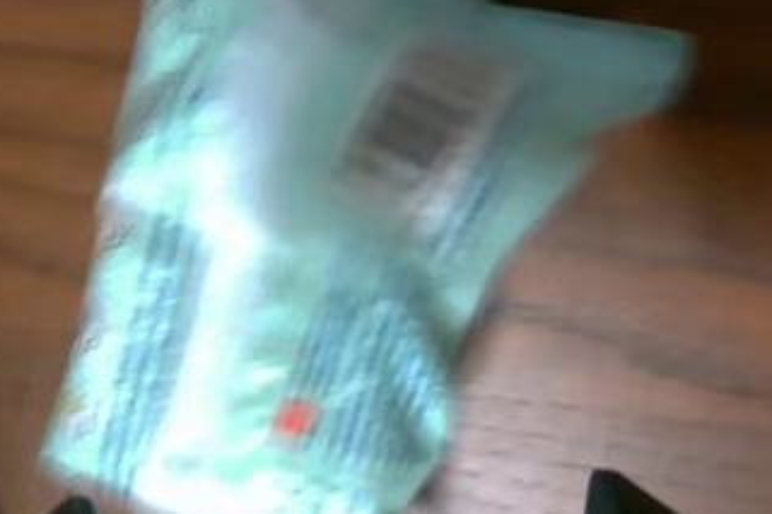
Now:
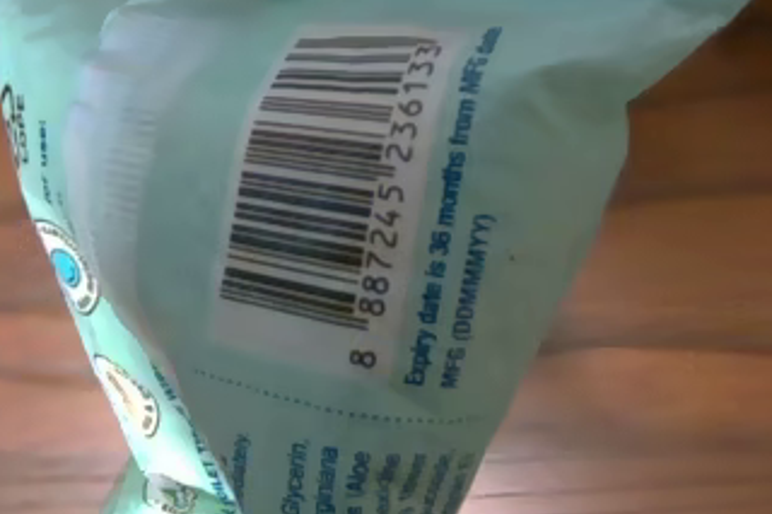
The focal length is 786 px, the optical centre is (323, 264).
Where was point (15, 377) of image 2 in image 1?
hidden
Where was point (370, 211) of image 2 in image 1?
moved
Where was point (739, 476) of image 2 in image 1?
out of view
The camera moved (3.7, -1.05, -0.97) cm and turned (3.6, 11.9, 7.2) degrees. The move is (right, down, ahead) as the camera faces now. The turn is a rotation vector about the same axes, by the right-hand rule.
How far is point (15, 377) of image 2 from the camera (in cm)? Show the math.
In image 1: hidden, so can't triangulate
Depth by eye ≈ 15.6 cm
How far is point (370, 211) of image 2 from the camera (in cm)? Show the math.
In image 1: it moved, so can't triangulate
Depth by eye ≈ 7.3 cm
